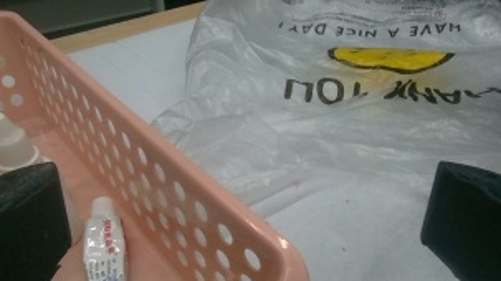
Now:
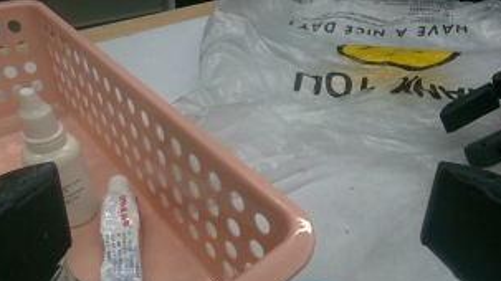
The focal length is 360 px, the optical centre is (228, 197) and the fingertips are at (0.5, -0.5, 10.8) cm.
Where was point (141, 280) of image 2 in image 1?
out of view
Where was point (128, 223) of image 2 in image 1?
[113, 250]
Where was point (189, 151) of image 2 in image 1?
[172, 177]
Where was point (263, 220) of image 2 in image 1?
[253, 256]
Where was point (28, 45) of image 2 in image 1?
[5, 58]
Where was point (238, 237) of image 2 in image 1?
[228, 269]
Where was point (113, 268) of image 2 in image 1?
out of view
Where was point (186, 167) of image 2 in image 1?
[170, 194]
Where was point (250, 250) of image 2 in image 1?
out of view
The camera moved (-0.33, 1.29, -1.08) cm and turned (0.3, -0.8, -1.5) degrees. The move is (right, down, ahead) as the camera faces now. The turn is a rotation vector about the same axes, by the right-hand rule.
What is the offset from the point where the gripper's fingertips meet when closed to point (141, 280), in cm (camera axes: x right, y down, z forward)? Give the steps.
Same point in image 1: out of view, so can't triangulate
Depth ≈ 18.0 cm
Right of the camera = (x − centre x) × depth ÷ focal length = (141 − 228) × 18.0 ÷ 360 = -4.3 cm
Down from the camera = (y − centre y) × depth ÷ focal length = (280 − 197) × 18.0 ÷ 360 = 4.2 cm
From the fingertips = (right, down, depth) − fingertips = (-4.3, 4.2, 18.0) − (0.5, -0.5, 10.8) = (-4.8, 4.7, 7.2) cm
Would the fingertips close on that exact spot? no
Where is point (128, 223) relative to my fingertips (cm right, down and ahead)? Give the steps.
Same point in image 1: (113, 250)
Lens distortion: small
With the camera's turn undone = (113, 250) rotated by (-0.3, 0.8, 1.5) degrees = (117, 249)
Disparity in y = 249 − 223 = 26 px
Pixels from centre = 249 − 197 = 52 px
Depth = (focal length × move down − pixels from centre × move ahead) ÷ disparity = (360 × 1.29 − 52 × (-1.08)) ÷ 26 = (464.4 − (-56.16)) ÷ 26 = 520.56 ÷ 26 = 20.0 cm
Right of the camera = (x − centre x) × depth ÷ focal length = (128 − 228) × 20.0 ÷ 360 = -5.6 cm
Down from the camera = (y − centre y) × depth ÷ focal length = (223 − 197) × 20.0 ÷ 360 = 1.4 cm
From the fingertips = (right, down, depth) − fingertips = (-5.6, 1.4, 20.0) − (0.5, -0.5, 10.8) = (-6.1, 1.9, 9.2) cm
Would the fingertips close on that exact spot? no
